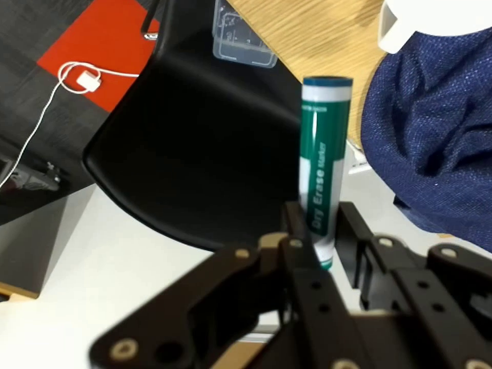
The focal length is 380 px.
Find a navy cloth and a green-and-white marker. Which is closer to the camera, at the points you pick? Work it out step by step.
Navy cloth: at (468, 114), depth ≈ 35.6 cm
Green-and-white marker: at (326, 90), depth ≈ 13.2 cm
Depths: 13.2 < 35.6
Closer to the camera: green-and-white marker
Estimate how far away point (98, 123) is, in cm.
168.0
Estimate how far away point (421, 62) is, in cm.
31.5
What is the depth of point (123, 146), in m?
0.64
